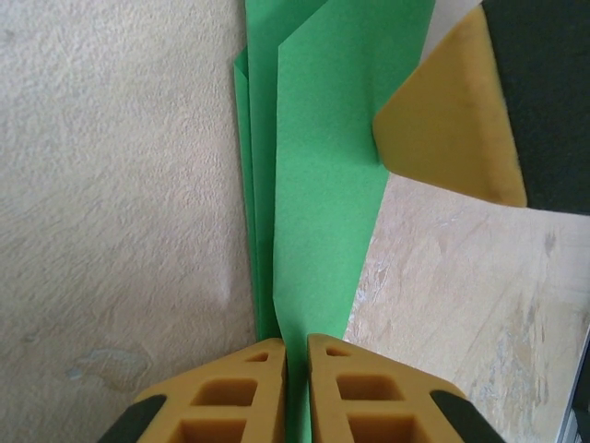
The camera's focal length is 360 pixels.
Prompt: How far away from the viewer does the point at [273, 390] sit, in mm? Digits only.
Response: 65

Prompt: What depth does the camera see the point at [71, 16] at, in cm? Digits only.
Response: 6.7

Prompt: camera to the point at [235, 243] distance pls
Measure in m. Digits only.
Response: 0.089

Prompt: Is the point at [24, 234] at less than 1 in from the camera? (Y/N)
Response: N

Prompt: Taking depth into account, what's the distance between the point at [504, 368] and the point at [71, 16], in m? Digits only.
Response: 0.237

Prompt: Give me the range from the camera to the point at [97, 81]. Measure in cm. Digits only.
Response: 6.9

